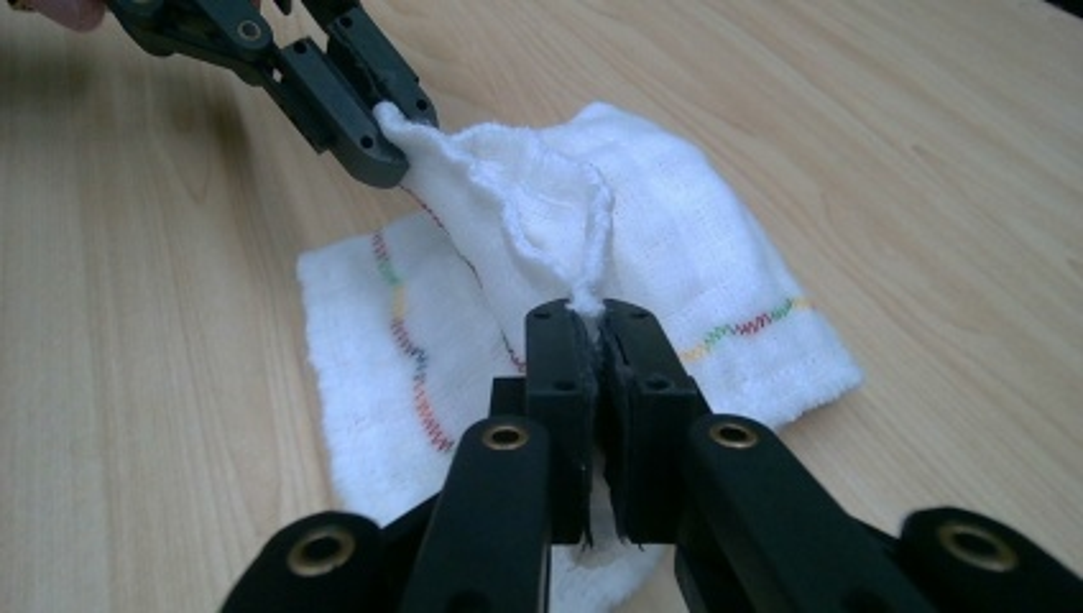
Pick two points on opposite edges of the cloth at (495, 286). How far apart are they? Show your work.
Actual span ≈ 14.6 cm
Opposite edges: (307, 333), (756, 222)
Apparent span = sqrt((756 - 307)^2 + (333 - 222)^2) = 463 px
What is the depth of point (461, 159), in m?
0.117
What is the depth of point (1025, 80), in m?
0.285
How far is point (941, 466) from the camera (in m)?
0.166
